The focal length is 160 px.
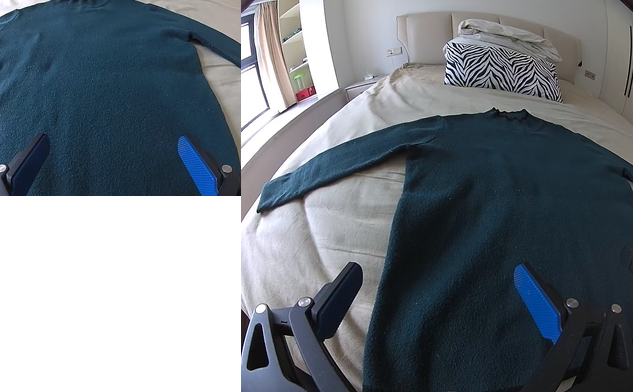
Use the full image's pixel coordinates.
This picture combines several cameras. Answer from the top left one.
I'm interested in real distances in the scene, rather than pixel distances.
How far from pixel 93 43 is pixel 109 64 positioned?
0.153ft

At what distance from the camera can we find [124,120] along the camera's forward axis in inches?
6.78

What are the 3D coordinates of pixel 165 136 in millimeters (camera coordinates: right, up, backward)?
(51, -44, -169)

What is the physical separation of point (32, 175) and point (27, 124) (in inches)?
3.68

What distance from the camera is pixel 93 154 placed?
0.146m

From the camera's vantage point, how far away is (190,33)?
29.2 centimetres

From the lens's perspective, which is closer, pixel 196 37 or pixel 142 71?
pixel 142 71

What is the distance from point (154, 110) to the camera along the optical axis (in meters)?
0.186

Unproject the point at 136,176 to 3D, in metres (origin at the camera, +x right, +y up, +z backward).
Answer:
(0.017, -0.078, -0.141)

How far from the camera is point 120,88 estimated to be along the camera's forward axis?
195 mm

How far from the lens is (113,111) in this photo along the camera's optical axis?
175mm

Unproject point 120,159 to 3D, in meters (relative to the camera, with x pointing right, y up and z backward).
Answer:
(0.000, -0.062, -0.148)

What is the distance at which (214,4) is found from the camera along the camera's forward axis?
507 millimetres

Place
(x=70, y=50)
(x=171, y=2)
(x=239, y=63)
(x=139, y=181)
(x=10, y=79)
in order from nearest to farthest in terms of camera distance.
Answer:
(x=139, y=181) → (x=10, y=79) → (x=70, y=50) → (x=239, y=63) → (x=171, y=2)

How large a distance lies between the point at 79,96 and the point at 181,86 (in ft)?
0.462

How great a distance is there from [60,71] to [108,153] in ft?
0.394

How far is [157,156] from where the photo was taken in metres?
0.155

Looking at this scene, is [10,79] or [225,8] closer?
[10,79]

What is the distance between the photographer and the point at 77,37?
22.8cm

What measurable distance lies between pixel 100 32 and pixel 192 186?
0.256 meters

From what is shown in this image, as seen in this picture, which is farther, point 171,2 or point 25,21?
point 171,2

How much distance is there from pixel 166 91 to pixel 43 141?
162 millimetres

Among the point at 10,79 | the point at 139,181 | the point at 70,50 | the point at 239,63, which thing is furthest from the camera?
the point at 239,63
